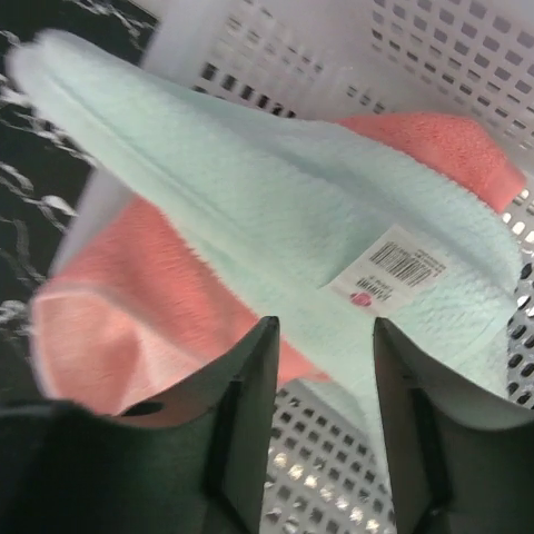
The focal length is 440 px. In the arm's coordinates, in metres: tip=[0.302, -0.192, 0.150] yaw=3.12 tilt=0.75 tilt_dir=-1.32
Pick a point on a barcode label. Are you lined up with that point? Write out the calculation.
Barcode label: pixel (393, 273)
Going straight down, the gripper lands at: (379, 270)
Error right in the image ≈ 0.018 m
Error up in the image ≈ 0.012 m
Image right, in the arm's axes = (cos(yaw), sin(yaw)) = (cos(3.12), sin(3.12)) = (-1.000, 0.022)
Image up, in the arm's axes = (-sin(yaw), cos(yaw)) = (-0.022, -1.000)
Move = error right · image right + error up · image up = 0.018 · (-1.000, 0.022) + 0.012 · (-0.022, -1.000) = (-0.018, -0.012) m
Goal = tip + move = (0.302, -0.192) + (-0.018, -0.012) = (0.284, -0.204) m
Distance to move = √((-0.018)² + (-0.012)²) = 0.022 m
Lined up (within 0.02 m)? 0.022 ≥ 0.02, so no
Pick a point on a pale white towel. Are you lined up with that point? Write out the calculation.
Pale white towel: pixel (270, 211)
Going straight down, the gripper lands at: (379, 270)
Error right in the image ≈ -0.034 m
Error up in the image ≈ 0.038 m
Image right, in the arm's axes = (cos(yaw), sin(yaw)) = (cos(3.12), sin(3.12)) = (-1.000, 0.022)
Image up, in the arm's axes = (-sin(yaw), cos(yaw)) = (-0.022, -1.000)
Move = error right · image right + error up · image up = -0.034 · (-1.000, 0.022) + 0.038 · (-0.022, -1.000) = (0.033, -0.039) m
Goal = tip + move = (0.302, -0.192) + (0.033, -0.039) = (0.335, -0.231) m
Distance to move = √(0.033² + (-0.039)²) = 0.051 m
Lined up (within 0.02 m)? 0.051 ≥ 0.02, so no
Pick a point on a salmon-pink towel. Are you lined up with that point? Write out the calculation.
Salmon-pink towel: pixel (115, 323)
Going straight down, the gripper lands at: (379, 270)
Error right in the image ≈ -0.117 m
Error up in the image ≈ -0.015 m
Image right, in the arm's axes = (cos(yaw), sin(yaw)) = (cos(3.12), sin(3.12)) = (-1.000, 0.022)
Image up, in the arm's axes = (-sin(yaw), cos(yaw)) = (-0.022, -1.000)
Move = error right · image right + error up · image up = -0.117 · (-1.000, 0.022) + (-0.015) · (-0.022, -1.000) = (0.117, 0.012) m
Goal = tip + move = (0.302, -0.192) + (0.117, 0.012) = (0.419, -0.180) m
Distance to move = √(0.117² + 0.012²) = 0.118 m
Lined up (within 0.02 m)? 0.118 ≥ 0.02, so no
